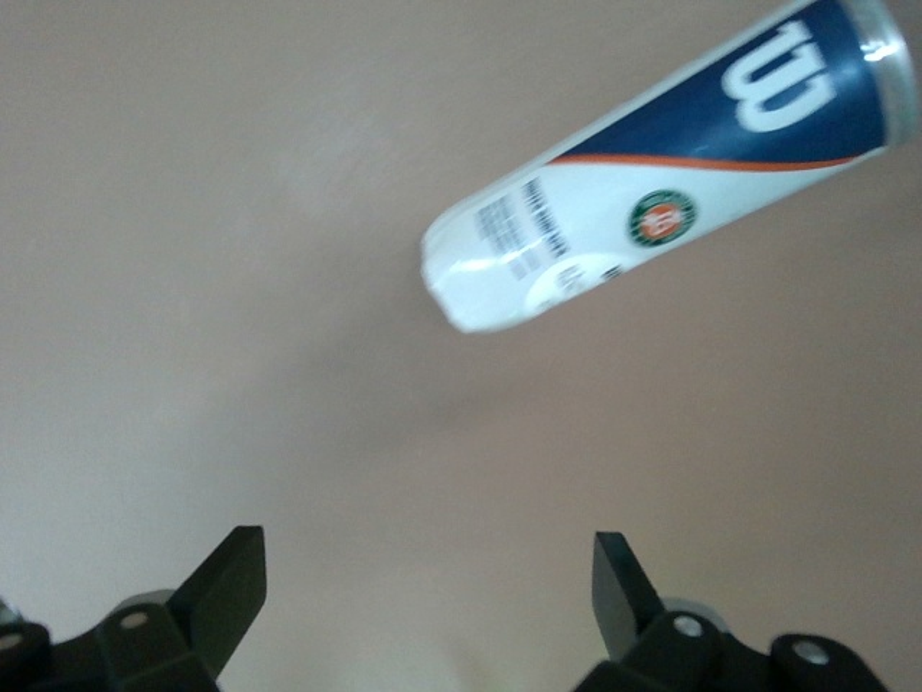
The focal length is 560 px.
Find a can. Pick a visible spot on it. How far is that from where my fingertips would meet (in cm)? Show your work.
Where the fingertips would meet: at (430, 563), depth ≈ 16.4 cm
Can: at (808, 94), depth ≈ 20.9 cm
Forward = object depth - fingertip depth = 20.9 - 16.4 = 4.5 cm
Right of the fingertips ≈ 14.0 cm
Down from the fingertips ≈ -16.0 cm
Distance = √(forward² + right² + down²) = √(4.5² + 14.0² + (-16.0)²) = 21.7 cm
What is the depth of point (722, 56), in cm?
22.6
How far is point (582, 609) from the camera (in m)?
0.479
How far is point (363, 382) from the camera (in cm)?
42.1
